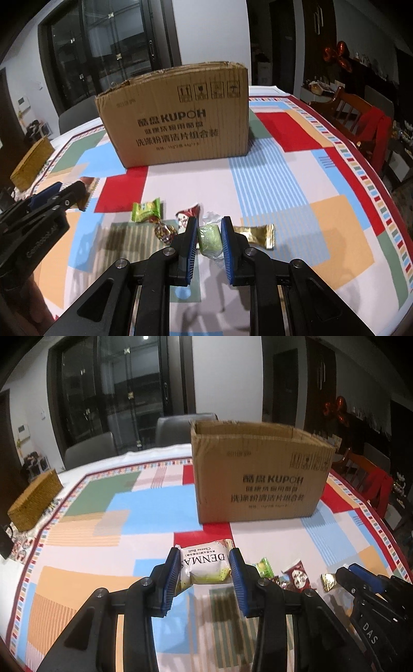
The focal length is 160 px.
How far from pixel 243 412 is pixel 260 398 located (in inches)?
8.17

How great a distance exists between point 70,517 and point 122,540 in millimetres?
215

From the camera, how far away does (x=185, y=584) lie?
10.5cm

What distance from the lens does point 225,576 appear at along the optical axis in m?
0.110

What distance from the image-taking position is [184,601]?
0.579ft

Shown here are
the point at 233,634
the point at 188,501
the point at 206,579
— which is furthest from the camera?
the point at 188,501

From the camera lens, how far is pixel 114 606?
0.196 ft

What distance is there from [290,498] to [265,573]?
13.0cm

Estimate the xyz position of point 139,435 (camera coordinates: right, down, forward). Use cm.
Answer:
(-63.7, -75.1, 134.9)

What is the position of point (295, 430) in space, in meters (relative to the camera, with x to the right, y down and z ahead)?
(0.203, -0.183, 0.281)

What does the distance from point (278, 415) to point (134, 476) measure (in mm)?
3358

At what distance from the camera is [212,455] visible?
191mm

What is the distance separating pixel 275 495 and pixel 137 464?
472mm

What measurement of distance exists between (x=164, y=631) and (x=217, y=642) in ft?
0.208

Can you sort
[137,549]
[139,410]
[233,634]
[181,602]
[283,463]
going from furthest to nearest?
[139,410]
[137,549]
[283,463]
[181,602]
[233,634]

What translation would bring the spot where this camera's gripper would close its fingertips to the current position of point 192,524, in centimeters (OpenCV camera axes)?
(-2.2, -1.3, 14.7)

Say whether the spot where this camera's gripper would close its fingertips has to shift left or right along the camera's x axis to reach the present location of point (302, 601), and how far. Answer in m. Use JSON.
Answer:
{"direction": "right", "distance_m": 0.049}

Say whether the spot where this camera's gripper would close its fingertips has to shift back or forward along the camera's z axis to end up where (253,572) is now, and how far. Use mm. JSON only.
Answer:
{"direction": "back", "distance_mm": 43}

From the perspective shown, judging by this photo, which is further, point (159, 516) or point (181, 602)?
point (159, 516)

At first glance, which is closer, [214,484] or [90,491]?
[214,484]

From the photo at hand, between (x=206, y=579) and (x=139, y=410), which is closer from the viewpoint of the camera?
(x=206, y=579)

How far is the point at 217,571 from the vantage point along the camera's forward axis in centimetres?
10.9

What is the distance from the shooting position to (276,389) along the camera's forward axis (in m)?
2.322

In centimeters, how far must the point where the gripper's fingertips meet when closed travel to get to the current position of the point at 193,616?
9.7

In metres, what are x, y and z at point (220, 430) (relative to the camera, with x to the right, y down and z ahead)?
(0.032, -0.167, 0.295)

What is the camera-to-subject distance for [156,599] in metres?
0.065

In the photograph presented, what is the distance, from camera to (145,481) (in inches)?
15.98
